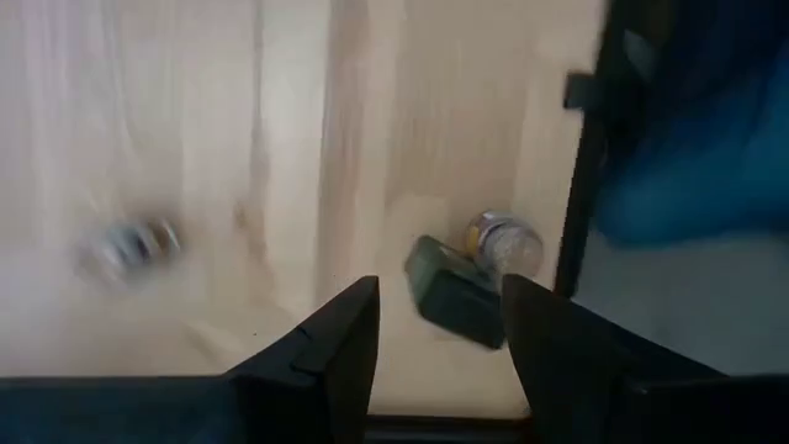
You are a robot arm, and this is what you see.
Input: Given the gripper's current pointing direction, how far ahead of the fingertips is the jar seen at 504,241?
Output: roughly 130 millimetres
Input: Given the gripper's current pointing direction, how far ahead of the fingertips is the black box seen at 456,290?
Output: roughly 96 millimetres
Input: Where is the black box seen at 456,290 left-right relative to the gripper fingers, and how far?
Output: right 22 millimetres
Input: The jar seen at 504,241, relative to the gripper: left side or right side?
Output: right
